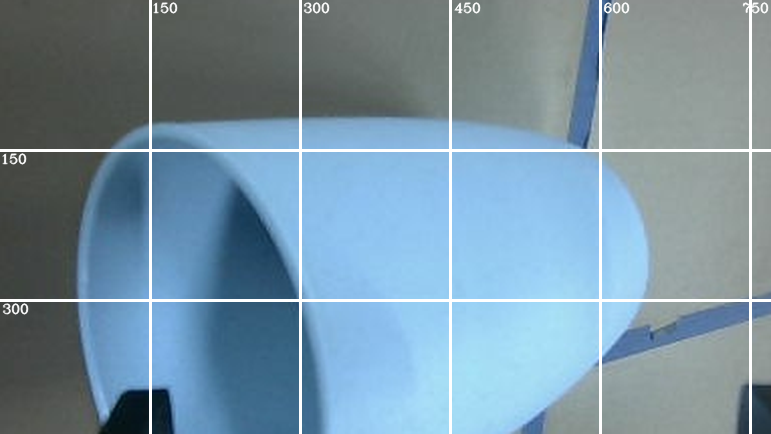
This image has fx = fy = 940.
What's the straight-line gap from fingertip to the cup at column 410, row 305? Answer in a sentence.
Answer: The fingertips are 0.023 metres from the cup at column 410, row 305.
